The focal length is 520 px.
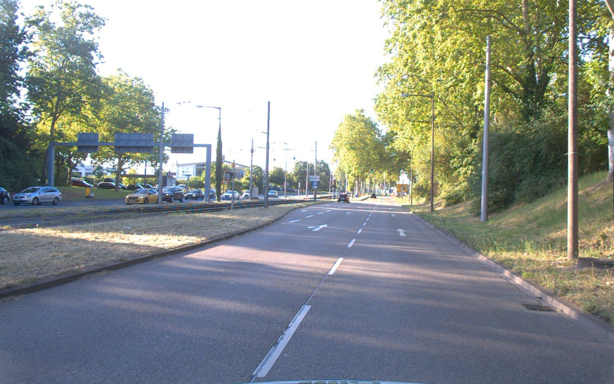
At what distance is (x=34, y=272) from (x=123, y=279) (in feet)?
4.27

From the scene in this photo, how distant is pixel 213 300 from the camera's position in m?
7.23

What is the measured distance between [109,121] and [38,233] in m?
61.5

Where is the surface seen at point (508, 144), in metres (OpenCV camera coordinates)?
(11.03, -2.35, 29.02)

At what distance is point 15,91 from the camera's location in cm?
5283

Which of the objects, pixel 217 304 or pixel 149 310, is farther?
pixel 217 304

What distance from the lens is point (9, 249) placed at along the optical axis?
10.8 m

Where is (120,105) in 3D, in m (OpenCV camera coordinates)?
(-26.64, -11.03, 71.80)

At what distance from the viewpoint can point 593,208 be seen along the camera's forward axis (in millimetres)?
17239

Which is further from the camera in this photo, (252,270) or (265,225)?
(265,225)

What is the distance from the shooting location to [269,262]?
11.3m

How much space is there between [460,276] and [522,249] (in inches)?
167

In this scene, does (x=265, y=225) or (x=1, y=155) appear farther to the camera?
(x=1, y=155)

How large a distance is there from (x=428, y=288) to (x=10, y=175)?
5527 centimetres

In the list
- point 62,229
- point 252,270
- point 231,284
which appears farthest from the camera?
point 62,229

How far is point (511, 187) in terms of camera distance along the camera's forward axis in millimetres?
29444

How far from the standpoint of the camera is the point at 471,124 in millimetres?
48170

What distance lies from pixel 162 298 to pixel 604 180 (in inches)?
759

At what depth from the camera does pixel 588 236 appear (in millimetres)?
13231

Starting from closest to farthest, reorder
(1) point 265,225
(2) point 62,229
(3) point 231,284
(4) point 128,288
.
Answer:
1. (4) point 128,288
2. (3) point 231,284
3. (2) point 62,229
4. (1) point 265,225

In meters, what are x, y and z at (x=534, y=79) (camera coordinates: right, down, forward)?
(13.10, -6.12, 30.43)

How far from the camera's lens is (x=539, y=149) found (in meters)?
28.3

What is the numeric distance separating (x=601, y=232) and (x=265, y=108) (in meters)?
30.8
